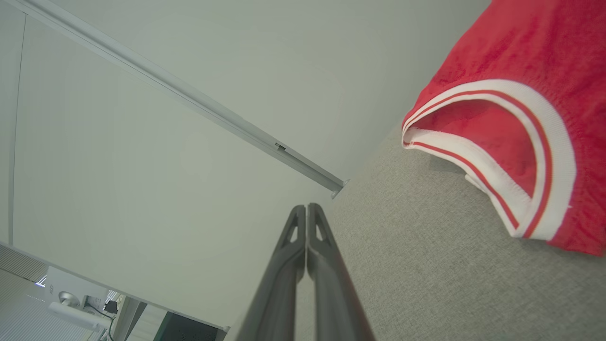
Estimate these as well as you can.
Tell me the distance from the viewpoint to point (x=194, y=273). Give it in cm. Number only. 103.4
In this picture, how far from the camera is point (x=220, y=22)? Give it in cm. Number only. 59.1
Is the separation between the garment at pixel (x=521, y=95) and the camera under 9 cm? Nope.
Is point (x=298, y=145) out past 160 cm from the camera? Nope.
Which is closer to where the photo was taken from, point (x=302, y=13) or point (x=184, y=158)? point (x=302, y=13)
